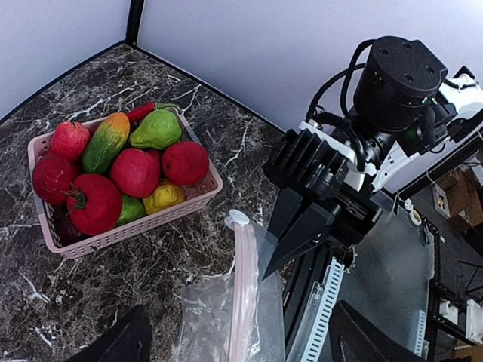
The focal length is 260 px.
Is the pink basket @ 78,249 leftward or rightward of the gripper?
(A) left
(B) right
(A)
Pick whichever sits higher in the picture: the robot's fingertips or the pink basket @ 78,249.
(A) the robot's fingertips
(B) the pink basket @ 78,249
(B)
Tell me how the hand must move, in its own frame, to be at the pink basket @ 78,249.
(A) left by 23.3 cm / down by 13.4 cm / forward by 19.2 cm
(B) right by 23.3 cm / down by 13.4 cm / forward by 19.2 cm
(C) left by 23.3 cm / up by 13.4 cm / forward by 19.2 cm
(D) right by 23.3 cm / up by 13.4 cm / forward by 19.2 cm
(A)
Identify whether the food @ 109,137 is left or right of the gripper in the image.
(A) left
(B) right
(A)
